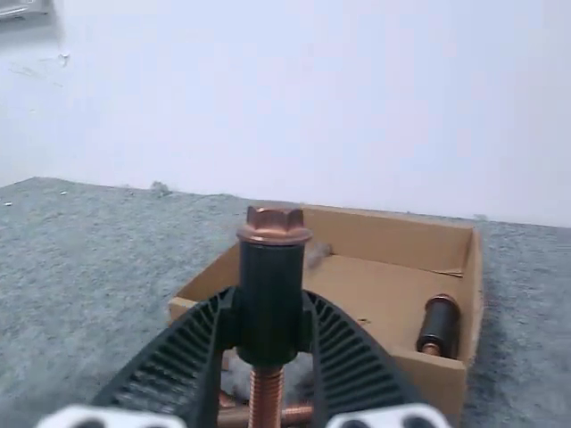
Scanning this image left to right, as in English, would you reach the cardboard box at x=393, y=260 before or after the centre?
Answer: after
Of the two sideways gaps around the cardboard box at x=393, y=260, is the gap to the left border the larger one?
Answer: yes
